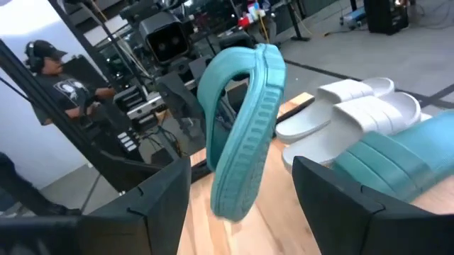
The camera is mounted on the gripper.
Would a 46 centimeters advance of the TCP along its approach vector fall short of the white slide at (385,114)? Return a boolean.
False

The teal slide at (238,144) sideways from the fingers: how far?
0.3 centimeters to the left

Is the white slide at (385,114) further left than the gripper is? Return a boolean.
False

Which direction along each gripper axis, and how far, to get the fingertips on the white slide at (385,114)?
24.9 centimeters to the right, then 5.9 centimeters down, then 26.0 centimeters forward

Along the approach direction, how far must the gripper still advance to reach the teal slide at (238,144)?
2.4 centimeters

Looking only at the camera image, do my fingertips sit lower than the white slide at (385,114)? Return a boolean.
True

